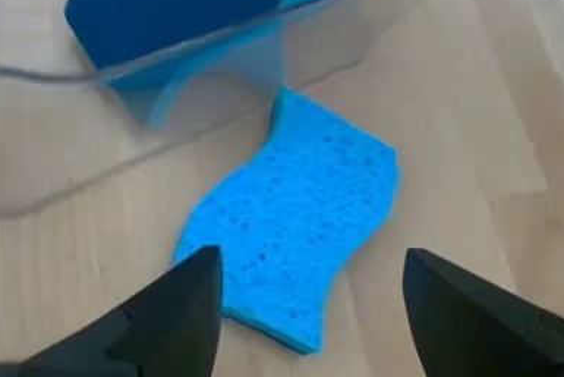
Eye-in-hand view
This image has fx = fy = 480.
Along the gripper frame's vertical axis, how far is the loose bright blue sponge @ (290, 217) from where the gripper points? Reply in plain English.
Shift 2cm down.
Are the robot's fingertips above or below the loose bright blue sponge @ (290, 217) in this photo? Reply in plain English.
The robot's fingertips appear below the loose bright blue sponge @ (290, 217) in the photo.
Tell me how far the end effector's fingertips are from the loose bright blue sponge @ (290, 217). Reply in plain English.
I'd put it at 9cm.
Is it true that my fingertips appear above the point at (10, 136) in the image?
No.
